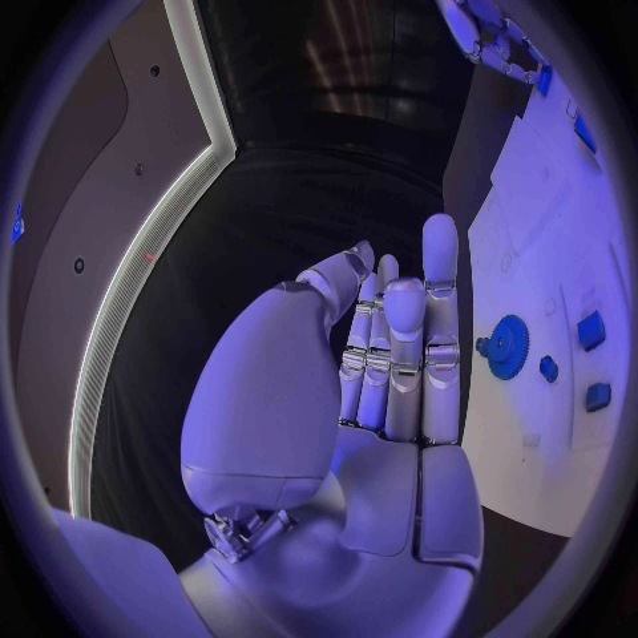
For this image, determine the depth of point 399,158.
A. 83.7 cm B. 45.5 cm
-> A. 83.7 cm
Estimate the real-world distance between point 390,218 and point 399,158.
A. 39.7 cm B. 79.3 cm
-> A. 39.7 cm
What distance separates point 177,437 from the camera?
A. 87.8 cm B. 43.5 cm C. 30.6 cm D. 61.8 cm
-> D. 61.8 cm
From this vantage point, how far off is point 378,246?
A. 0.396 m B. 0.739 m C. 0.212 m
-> B. 0.739 m
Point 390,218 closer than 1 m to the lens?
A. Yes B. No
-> A. Yes
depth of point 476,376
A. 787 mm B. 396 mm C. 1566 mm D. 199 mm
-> D. 199 mm
